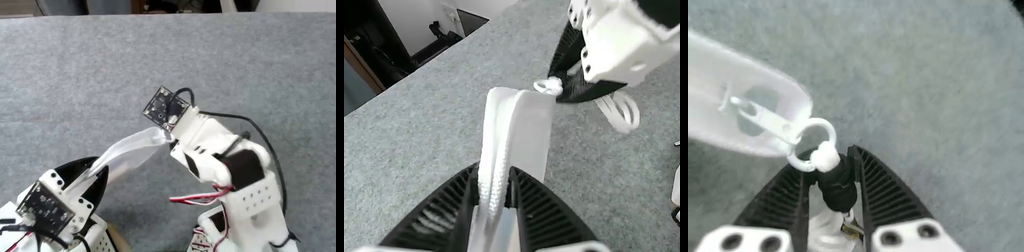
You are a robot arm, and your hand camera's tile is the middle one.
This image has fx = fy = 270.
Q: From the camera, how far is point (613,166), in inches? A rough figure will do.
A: ~14 in
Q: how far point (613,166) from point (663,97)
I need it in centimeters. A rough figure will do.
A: ~15 cm
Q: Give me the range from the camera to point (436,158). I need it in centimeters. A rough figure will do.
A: ~44 cm
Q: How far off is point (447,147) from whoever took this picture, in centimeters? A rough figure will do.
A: ~45 cm
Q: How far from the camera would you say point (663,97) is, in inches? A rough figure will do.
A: ~17 in
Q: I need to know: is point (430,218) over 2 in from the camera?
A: Yes
